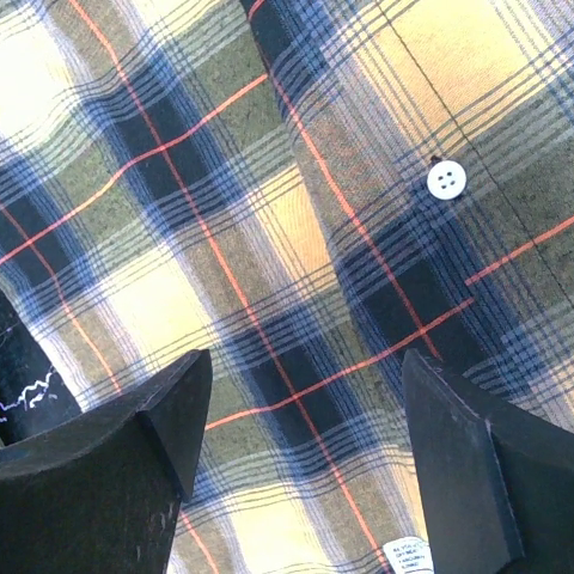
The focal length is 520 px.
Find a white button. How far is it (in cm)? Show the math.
Pixel: (447, 176)
Opposite edges: (446, 160), (446, 199)
Size in pixels = 199 - 160 = 39 px
Actual size ≈ 1.2 cm
Distance = focal length × actual size / size in pixels = 520 × 1.2 / 39 = 16.0 cm
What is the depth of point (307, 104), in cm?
18.4
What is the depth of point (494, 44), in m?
0.157
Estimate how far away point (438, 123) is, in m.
0.167
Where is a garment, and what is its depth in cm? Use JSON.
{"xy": [172, 152], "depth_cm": 24.4}
